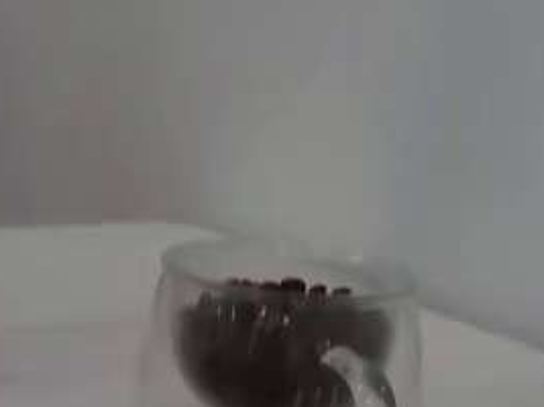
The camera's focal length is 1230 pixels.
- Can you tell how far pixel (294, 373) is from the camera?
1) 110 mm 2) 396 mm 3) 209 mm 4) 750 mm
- 2
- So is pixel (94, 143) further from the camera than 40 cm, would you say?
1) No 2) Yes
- 2
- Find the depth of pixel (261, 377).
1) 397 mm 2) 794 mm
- 1
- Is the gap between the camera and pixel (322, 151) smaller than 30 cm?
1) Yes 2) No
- 2
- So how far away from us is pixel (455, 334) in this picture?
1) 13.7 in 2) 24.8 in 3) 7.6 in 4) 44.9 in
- 2
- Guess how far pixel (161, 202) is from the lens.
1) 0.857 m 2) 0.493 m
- 1
